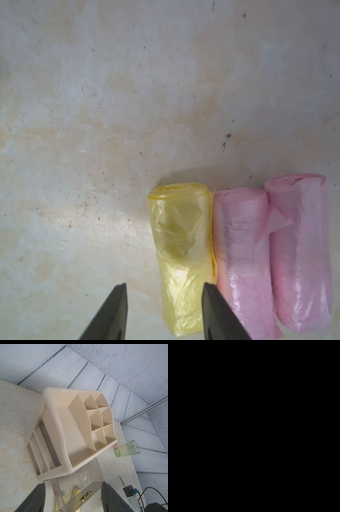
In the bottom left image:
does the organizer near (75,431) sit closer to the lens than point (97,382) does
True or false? true
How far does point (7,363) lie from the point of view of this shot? 15.1 in
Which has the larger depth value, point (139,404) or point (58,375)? point (139,404)
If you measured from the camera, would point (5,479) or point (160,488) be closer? point (5,479)
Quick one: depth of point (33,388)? 19.5 in
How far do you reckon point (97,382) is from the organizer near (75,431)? 16.8 in
